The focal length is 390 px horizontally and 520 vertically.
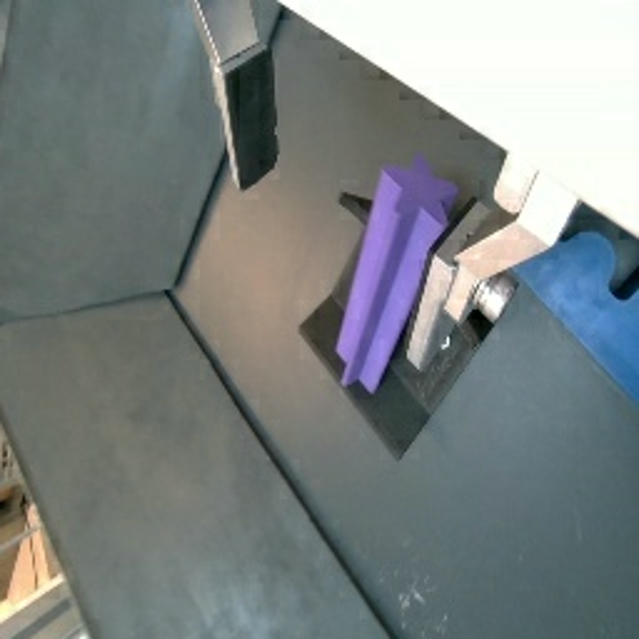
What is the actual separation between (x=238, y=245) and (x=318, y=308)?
0.120m

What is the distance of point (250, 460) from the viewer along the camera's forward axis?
1.346 ft

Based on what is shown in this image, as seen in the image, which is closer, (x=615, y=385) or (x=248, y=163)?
(x=248, y=163)

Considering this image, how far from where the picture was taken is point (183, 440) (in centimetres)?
41.8

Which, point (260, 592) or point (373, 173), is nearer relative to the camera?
point (373, 173)

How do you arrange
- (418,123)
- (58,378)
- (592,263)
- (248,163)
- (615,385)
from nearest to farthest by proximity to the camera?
(248,163) < (592,263) < (615,385) < (418,123) < (58,378)

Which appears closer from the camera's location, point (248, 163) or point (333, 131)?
point (248, 163)

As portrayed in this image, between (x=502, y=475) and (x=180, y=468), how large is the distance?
307 mm

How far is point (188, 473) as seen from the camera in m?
0.406

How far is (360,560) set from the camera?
37.6 centimetres

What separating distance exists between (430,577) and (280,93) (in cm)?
36.4

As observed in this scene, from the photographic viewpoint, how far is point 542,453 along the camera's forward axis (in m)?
0.287

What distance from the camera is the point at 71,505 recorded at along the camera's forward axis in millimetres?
395

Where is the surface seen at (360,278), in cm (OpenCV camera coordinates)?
(3.3, -2.1, 26.8)

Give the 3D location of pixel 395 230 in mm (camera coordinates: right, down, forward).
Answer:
(45, -36, 211)

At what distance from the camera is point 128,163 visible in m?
0.406

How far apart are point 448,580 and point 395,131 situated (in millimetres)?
291

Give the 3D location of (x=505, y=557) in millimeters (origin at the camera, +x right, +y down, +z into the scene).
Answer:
(154, 142, 307)

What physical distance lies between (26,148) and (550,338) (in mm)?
495

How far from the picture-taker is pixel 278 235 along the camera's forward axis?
0.393 meters

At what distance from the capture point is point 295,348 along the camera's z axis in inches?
15.53

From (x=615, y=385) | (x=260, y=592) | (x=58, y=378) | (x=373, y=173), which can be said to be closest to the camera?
(x=615, y=385)

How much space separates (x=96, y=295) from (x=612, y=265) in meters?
0.497
